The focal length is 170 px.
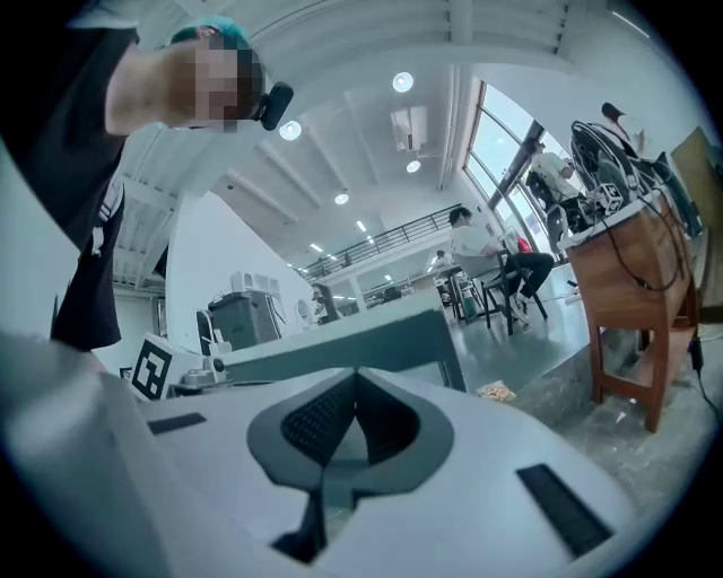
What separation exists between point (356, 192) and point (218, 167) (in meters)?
6.474

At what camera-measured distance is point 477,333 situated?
1454mm

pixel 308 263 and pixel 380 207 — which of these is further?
pixel 308 263

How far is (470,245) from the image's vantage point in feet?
3.875

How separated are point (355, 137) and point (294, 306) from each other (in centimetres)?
553.4

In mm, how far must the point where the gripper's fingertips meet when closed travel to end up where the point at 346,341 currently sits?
192

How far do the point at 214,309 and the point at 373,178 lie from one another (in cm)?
718.3

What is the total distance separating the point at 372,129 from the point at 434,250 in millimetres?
4851

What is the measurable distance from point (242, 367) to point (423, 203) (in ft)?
25.509

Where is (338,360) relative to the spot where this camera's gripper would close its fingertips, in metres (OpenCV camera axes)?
(-0.031, 0.082, 0.187)

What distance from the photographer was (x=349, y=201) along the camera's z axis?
277.19 inches

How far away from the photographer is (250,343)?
4.221ft

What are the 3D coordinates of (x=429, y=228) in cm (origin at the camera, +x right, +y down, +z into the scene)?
(274.3, -224.8, 619.4)

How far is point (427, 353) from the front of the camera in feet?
0.823

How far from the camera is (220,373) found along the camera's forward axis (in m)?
0.159

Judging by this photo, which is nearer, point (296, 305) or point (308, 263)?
point (296, 305)

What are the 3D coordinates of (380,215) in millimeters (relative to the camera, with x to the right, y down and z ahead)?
(877, -3034, 6927)

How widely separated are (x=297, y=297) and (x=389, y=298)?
8.144 ft

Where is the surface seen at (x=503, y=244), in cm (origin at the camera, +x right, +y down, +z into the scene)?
(433.4, -126.0, 417.7)

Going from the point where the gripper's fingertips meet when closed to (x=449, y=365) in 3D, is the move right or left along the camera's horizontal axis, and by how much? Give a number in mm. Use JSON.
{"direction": "right", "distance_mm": 149}

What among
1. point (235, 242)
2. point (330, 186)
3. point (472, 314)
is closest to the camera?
point (472, 314)

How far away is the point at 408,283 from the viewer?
639.1 cm

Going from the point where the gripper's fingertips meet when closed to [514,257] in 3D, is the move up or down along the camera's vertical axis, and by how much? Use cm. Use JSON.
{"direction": "up", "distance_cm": 27.4}

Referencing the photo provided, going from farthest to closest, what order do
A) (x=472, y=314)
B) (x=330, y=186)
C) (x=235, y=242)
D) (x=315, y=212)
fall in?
(x=315, y=212) > (x=330, y=186) > (x=235, y=242) > (x=472, y=314)

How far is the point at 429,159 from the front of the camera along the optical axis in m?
5.570

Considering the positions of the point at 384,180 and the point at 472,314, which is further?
the point at 384,180

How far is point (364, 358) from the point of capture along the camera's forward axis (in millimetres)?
280
